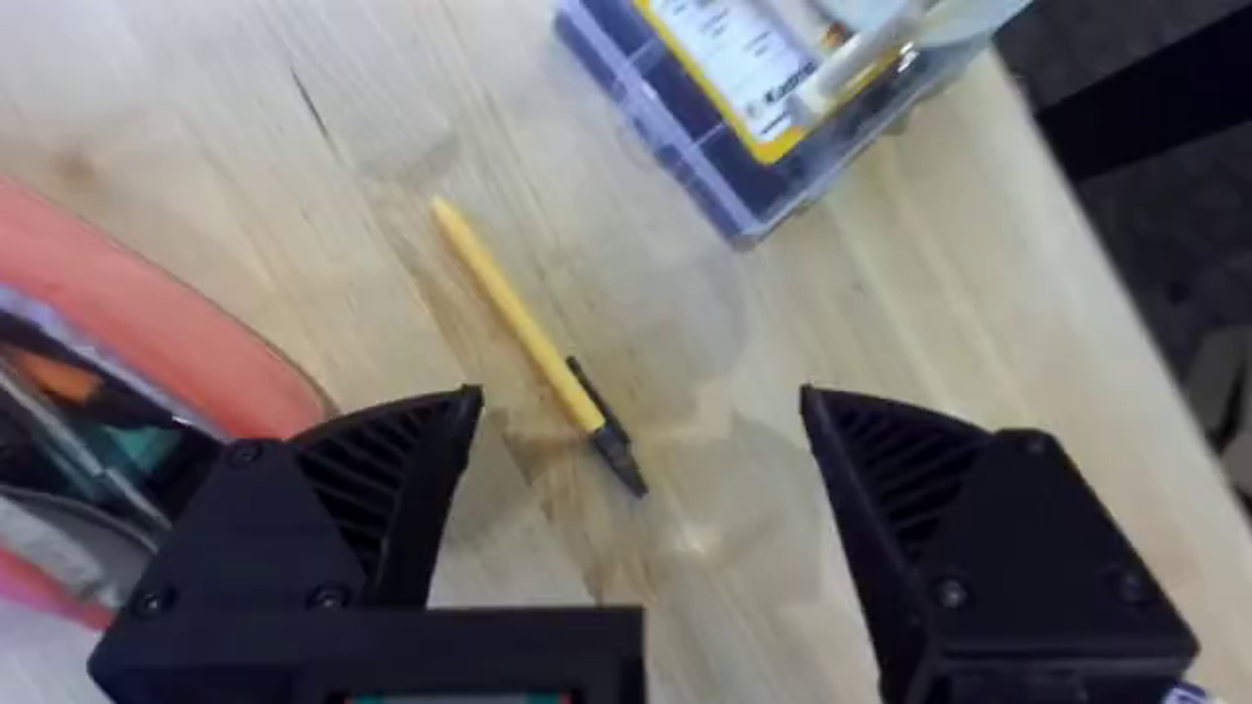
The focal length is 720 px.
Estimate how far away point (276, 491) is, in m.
0.153
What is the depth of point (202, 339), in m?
0.210
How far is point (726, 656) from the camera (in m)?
0.303
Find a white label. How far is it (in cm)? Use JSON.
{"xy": [724, 30], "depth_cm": 29.4}
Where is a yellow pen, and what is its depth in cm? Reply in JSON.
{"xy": [589, 411], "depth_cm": 29.1}
